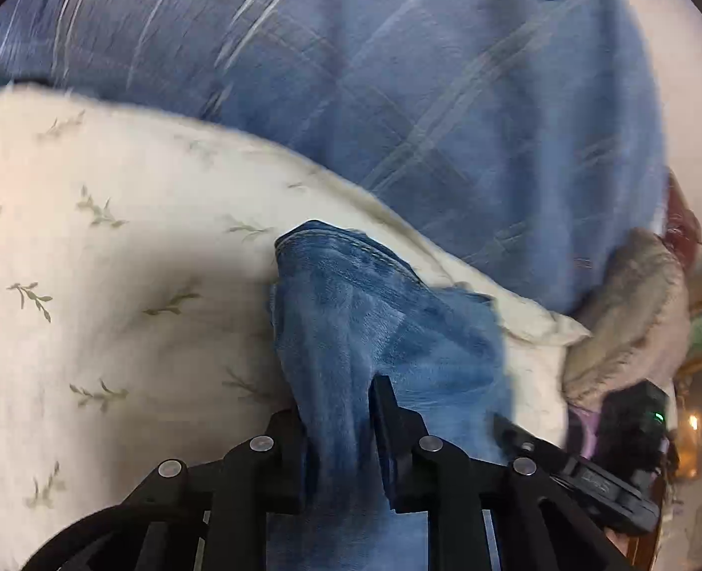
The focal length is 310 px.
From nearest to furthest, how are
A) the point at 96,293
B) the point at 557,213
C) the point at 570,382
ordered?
the point at 96,293 → the point at 557,213 → the point at 570,382

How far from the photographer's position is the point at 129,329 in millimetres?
115

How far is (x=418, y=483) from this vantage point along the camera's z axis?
64mm

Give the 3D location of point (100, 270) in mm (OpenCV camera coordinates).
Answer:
(-118, -9, 111)

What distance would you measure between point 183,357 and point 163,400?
0.02 m

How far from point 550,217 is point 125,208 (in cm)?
44.0

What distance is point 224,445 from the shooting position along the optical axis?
12.4cm

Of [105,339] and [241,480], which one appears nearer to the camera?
[241,480]

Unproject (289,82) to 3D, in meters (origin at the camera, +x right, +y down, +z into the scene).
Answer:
(-0.046, -0.157, 0.198)

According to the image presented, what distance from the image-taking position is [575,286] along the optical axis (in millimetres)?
453

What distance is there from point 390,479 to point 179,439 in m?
0.10

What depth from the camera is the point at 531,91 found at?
8.67 inches

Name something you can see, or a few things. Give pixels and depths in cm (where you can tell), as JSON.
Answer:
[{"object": "blue plaid blanket", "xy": [391, 75], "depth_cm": 20.7}, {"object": "bed", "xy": [109, 265], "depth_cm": 11.5}, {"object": "grey-beige cloth", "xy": [627, 315]}]

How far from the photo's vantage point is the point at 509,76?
0.687ft

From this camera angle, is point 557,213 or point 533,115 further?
point 557,213

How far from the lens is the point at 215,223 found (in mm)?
163

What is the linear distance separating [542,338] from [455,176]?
0.34 metres

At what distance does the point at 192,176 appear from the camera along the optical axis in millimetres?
157
